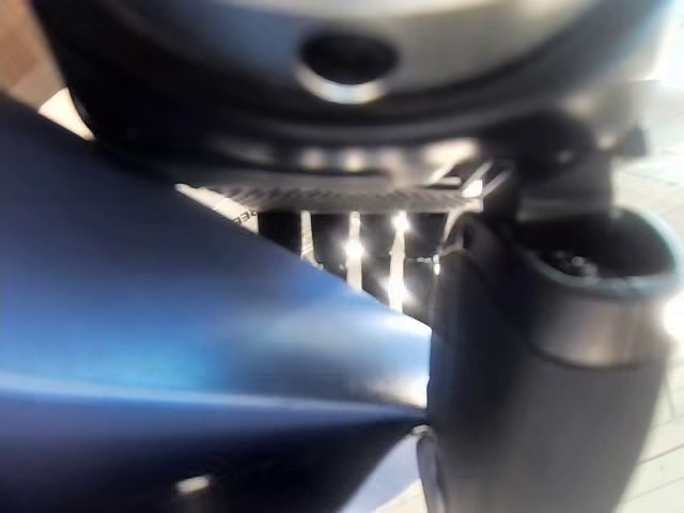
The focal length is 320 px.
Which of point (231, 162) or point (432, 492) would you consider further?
point (432, 492)

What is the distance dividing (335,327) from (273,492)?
0.115 feet

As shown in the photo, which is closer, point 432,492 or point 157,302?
point 157,302

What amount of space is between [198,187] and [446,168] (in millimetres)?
47

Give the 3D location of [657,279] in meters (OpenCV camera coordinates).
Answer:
(0.041, 0.000, 0.043)

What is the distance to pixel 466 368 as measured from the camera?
0.061 meters

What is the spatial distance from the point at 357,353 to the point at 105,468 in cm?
4.5

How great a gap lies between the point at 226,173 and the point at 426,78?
0.037m

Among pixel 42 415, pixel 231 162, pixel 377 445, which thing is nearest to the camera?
pixel 42 415

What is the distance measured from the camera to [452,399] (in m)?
0.065

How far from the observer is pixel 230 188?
0.063 m

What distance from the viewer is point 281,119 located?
0.048 metres

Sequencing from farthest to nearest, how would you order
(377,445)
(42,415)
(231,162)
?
(377,445)
(231,162)
(42,415)

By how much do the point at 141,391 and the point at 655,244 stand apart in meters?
0.071

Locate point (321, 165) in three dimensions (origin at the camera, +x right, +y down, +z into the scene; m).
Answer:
(-0.006, -0.020, 0.055)

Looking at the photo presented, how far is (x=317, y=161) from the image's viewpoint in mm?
54

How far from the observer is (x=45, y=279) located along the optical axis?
3.6cm

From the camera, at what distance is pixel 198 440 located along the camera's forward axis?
48 mm

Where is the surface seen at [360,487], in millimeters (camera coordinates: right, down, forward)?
(1, 54, 83)

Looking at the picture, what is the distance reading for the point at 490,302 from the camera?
0.178 ft

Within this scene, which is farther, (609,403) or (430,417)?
(430,417)

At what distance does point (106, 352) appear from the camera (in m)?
0.038

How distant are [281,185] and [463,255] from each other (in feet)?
0.122
